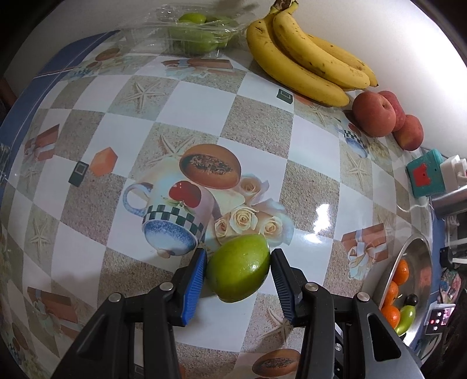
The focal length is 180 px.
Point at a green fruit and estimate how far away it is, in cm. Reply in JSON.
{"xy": [237, 270], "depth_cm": 10.3}
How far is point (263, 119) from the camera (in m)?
0.168
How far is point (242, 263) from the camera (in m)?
0.105
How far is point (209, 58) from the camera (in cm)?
18.3
